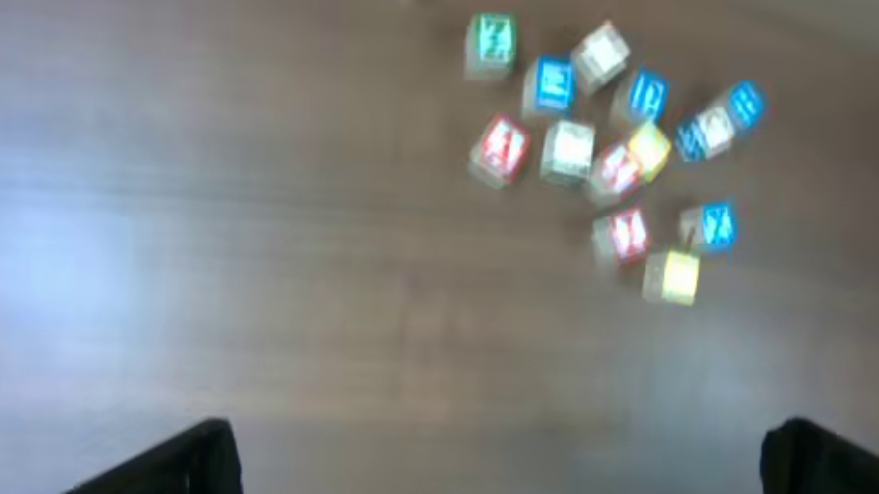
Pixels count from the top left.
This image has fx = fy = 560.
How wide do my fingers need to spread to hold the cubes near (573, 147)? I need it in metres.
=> 0.036 metres or so.
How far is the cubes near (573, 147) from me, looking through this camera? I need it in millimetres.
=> Maybe 411 millimetres.
